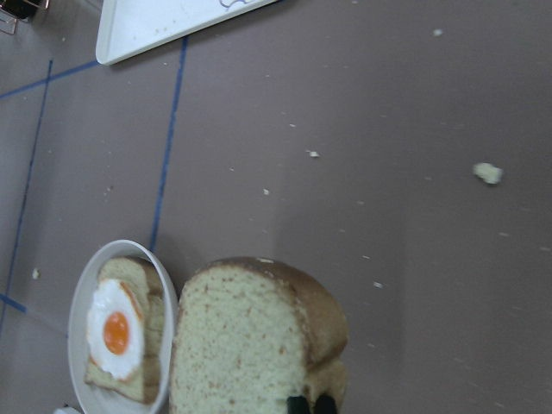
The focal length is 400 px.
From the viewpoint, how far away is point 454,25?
0.280 meters

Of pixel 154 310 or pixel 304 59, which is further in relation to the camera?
pixel 154 310

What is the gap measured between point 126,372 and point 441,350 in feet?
0.978

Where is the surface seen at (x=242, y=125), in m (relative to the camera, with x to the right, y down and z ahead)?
(-0.034, -0.079, 0.393)

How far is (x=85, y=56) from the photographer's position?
64.5cm

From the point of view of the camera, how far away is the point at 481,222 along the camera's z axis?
25.0 centimetres

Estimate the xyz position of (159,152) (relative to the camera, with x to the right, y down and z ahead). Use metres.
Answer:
(-0.140, -0.064, 0.474)

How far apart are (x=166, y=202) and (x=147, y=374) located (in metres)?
0.180

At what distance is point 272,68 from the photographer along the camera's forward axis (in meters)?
0.381

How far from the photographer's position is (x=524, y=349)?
0.742ft

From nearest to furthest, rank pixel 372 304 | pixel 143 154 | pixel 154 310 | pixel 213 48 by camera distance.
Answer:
1. pixel 372 304
2. pixel 154 310
3. pixel 213 48
4. pixel 143 154

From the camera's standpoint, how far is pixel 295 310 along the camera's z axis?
0.143 m

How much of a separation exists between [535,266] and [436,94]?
0.129 meters

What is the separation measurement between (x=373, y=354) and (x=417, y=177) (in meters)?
0.127

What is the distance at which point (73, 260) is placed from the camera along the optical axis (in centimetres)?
56.1

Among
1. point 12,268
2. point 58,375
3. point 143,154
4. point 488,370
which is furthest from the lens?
point 12,268

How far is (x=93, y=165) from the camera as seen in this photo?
1.869ft

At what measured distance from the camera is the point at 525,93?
0.246m

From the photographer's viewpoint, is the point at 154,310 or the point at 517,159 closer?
the point at 517,159

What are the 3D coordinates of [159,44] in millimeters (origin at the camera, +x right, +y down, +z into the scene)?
(-148, -204, 504)

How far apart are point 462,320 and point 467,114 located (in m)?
0.134

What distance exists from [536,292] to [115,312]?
0.371 m
